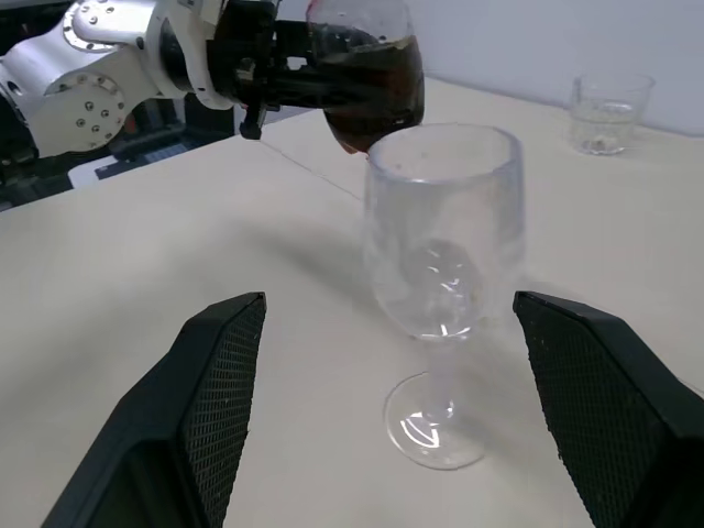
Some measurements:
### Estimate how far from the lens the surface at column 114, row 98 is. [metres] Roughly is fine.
around 0.28 metres

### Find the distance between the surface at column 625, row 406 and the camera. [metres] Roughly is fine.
around 0.06 metres

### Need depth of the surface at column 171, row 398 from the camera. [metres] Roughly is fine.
around 0.06 metres

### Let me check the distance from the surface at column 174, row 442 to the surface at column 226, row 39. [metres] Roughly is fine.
around 0.26 metres

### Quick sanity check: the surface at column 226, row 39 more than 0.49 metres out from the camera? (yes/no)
no

